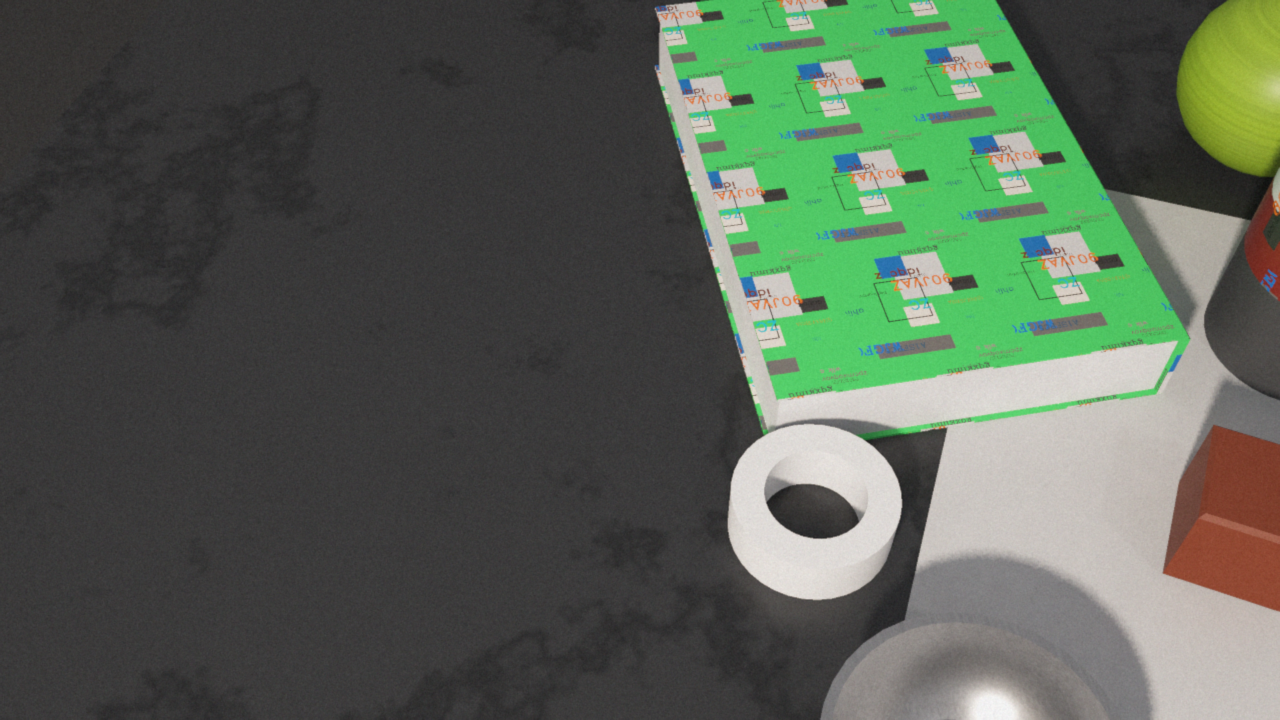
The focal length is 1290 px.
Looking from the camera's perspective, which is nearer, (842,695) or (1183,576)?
(842,695)

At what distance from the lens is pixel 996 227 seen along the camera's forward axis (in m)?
0.450

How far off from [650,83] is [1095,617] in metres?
0.282

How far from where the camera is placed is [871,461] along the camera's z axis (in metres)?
0.405

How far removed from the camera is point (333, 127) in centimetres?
52.9

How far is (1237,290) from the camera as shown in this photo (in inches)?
17.15

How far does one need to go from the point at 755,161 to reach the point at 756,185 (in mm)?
12

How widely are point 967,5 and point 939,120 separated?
73 mm

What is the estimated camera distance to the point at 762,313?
0.426m

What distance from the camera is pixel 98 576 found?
402 mm

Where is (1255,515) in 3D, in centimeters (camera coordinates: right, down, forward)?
(17.7, 4.5, 37.2)

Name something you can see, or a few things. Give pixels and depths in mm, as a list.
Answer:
- book (904, 217): 453 mm

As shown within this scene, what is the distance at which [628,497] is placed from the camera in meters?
0.419

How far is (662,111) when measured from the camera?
0.535 meters

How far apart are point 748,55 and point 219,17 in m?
0.241

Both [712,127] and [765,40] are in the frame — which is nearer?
[712,127]

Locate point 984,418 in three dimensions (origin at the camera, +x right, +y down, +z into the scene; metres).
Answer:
(0.116, 0.020, 0.437)

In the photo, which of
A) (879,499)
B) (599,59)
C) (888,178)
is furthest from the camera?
(599,59)
